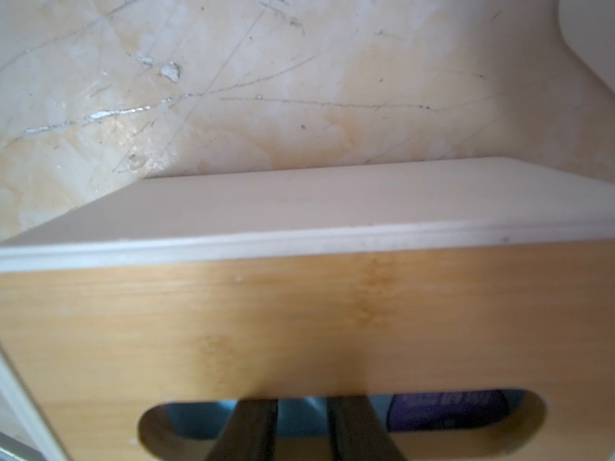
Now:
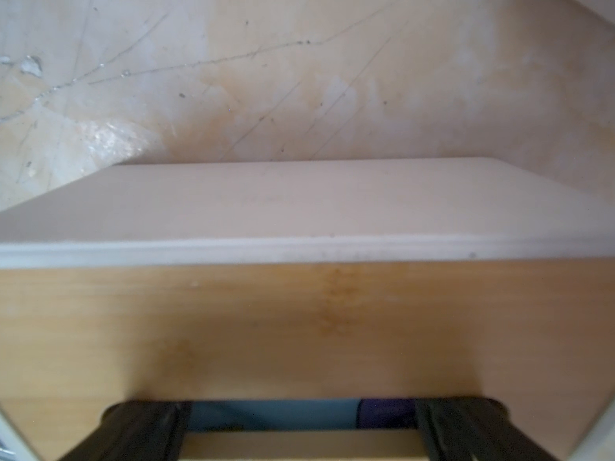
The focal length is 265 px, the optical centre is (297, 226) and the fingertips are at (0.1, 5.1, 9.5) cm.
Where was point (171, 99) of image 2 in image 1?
[291, 128]
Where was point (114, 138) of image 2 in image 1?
[225, 150]
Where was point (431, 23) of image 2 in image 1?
[532, 114]
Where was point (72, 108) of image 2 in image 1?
[195, 115]
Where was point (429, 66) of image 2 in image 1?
[521, 148]
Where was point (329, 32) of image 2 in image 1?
[448, 104]
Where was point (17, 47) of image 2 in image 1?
[163, 52]
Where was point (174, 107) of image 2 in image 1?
[293, 135]
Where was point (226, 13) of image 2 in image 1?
[366, 69]
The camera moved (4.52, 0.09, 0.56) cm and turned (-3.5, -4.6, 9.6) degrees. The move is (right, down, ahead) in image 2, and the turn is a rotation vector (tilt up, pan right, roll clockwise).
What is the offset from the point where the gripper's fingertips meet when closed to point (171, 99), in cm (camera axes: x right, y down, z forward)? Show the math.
In image 1: (291, 128)
Lens distortion: small
Corrected for the turn = (291, 128) rotated by (3.5, 4.6, -9.6) degrees = (294, 110)
Shift in x = 294 − 171 = 123 px
Pixels from centre = 294 − 297 = -3 px
Depth = (focal length × move right − pixels from centre × move ahead) ÷ shift = (265 × 4.52 − (-3) × 0.56) ÷ 123 = (1197.8 − (-1.68)) ÷ 123 = 1199.48 ÷ 123 = 9.8 cm
Right of the camera ≈ -4.7 cm
Down from the camera ≈ -4.3 cm
From the fingertips = (right, down, depth) − fingertips = (-4.7, -4.3, 9.8) − (0.1, 5.1, 9.5) = (-4.8, -9.4, 0.3) cm
Between the fingers? no
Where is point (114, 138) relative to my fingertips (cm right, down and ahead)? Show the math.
In image 1: (225, 150)
Lens distortion: small
Corrected for the turn = (225, 150) rotated by (3.5, 4.6, -9.6) degrees = (233, 145)
Shift in x = 233 − 114 = 119 px
Pixels from centre = 233 − 297 = -64 px
Depth = (focal length × move right − pixels from centre × move ahead) ÷ shift = (265 × 4.52 − (-64) × 0.56) ÷ 119 = (1197.8 − (-35.84)) ÷ 119 = 1233.64 ÷ 119 = 10.4 cm
Right of the camera ≈ -7.3 cm
Down from the camera ≈ -3.2 cm
From the fingertips = (right, down, depth) − fingertips = (-7.3, -3.2, 10.4) − (0.1, 5.1, 9.5) = (-7.4, -8.3, 0.9) cm
Between the fingers? no
